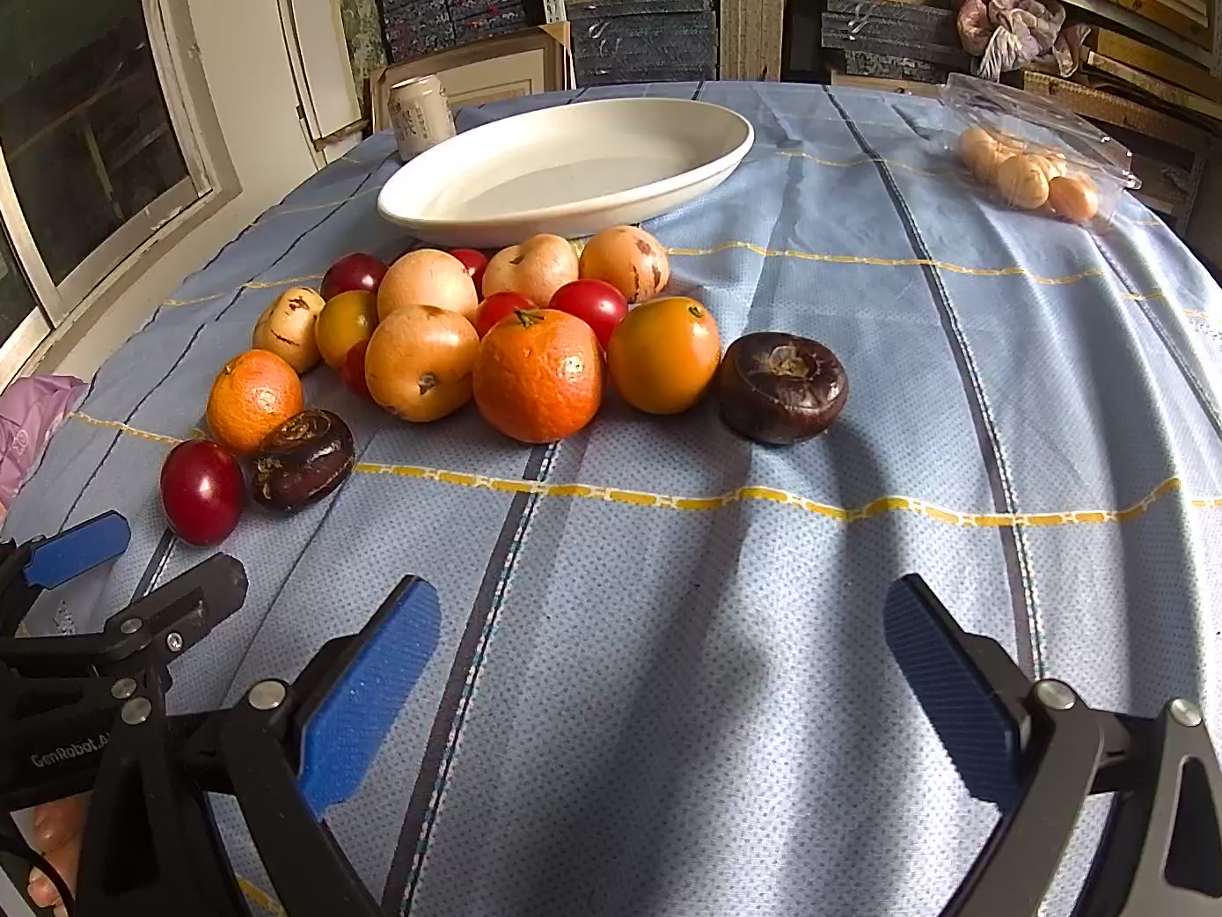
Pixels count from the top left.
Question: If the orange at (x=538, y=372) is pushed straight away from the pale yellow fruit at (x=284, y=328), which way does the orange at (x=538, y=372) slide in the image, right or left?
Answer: right

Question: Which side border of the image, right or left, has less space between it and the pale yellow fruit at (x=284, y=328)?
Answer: left

